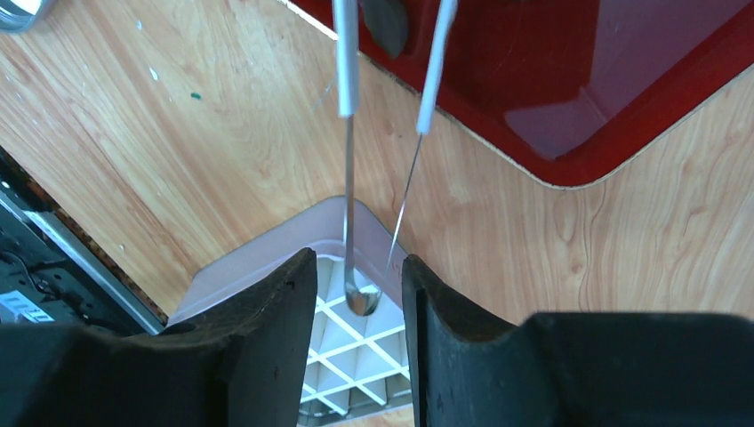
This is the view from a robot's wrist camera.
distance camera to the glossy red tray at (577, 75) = 201 mm.
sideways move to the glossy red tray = 114 mm to the right.
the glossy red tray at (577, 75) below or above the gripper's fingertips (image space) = Above.
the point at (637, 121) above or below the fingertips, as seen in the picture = Above.
